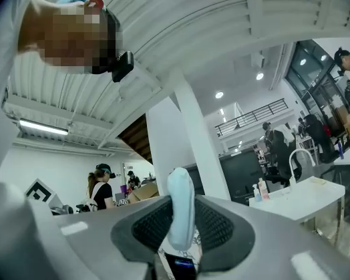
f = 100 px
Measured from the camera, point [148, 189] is 5 feet away.
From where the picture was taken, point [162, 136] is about 7 feet away.
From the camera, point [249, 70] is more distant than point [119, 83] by 8 feet.
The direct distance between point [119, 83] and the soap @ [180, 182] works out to 7 feet.
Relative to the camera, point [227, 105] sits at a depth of 21 feet.
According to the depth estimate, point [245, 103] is 18 feet from the camera.
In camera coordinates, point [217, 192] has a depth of 3 feet.
